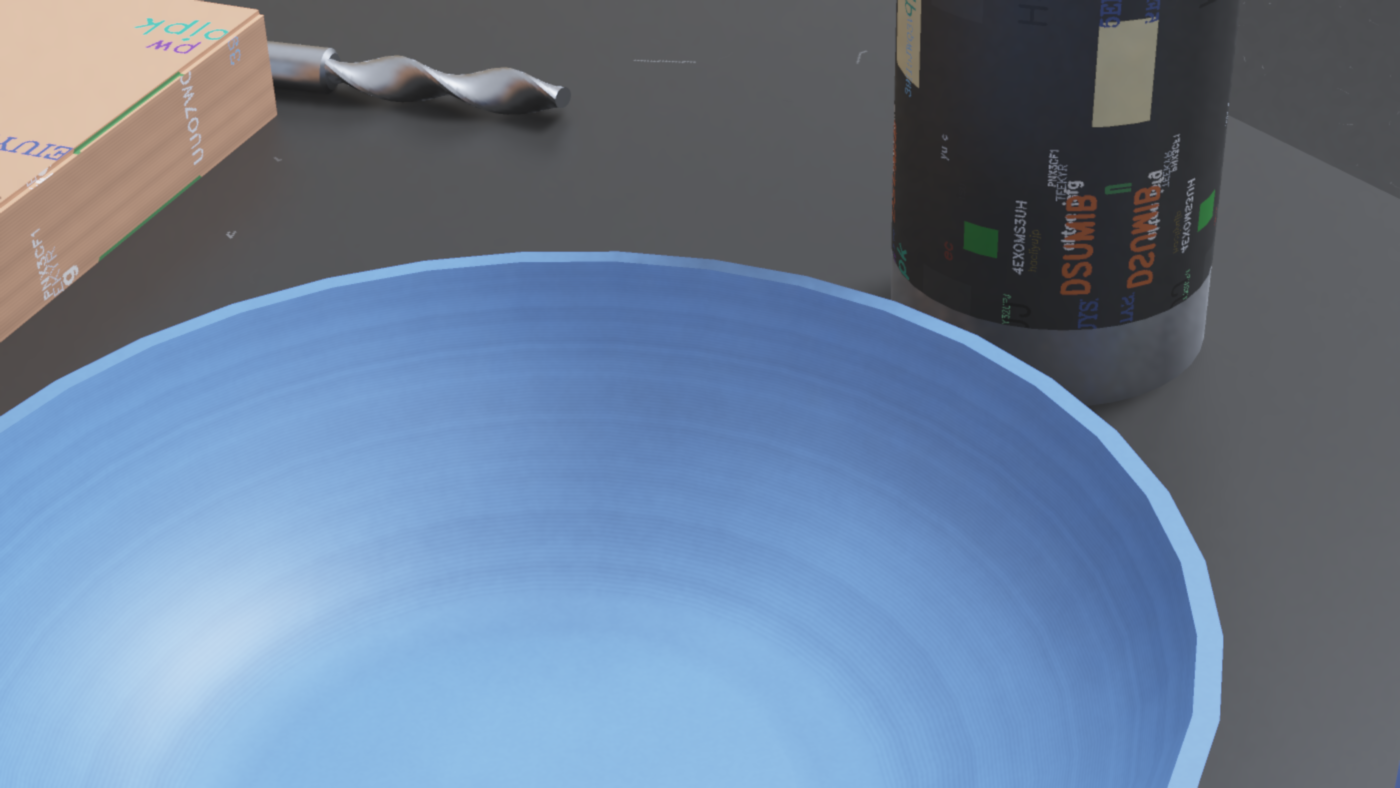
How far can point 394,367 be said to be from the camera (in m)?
0.35

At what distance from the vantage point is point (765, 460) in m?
0.35

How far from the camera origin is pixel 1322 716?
0.32 metres

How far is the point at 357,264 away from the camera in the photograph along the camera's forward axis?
17.10 inches

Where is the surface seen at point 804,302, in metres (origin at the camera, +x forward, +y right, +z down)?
(0.346, 0.015, -0.014)

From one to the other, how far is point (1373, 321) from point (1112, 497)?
123 millimetres

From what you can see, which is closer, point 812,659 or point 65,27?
point 812,659

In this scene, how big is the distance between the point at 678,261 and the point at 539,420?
0.03 metres

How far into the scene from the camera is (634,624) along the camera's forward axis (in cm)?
33.7

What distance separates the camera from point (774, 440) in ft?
1.14

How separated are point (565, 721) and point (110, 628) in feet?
0.21

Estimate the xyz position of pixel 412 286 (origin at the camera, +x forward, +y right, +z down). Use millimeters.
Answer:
(353, -43, -16)

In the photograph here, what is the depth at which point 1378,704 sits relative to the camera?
324mm

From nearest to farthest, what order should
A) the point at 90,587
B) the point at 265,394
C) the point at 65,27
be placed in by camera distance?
the point at 90,587
the point at 265,394
the point at 65,27

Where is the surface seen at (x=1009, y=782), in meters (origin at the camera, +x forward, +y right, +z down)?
(0.294, 0.039, 0.049)

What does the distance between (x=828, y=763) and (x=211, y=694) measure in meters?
0.09

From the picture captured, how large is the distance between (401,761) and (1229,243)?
197mm

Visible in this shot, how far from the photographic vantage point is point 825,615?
0.33 meters

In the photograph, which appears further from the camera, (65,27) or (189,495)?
(65,27)

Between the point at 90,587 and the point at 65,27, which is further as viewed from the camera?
the point at 65,27

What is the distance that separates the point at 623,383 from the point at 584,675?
1.93 inches

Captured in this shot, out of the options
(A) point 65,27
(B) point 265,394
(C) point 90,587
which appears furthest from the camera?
(A) point 65,27

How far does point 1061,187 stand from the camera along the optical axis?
1.200ft
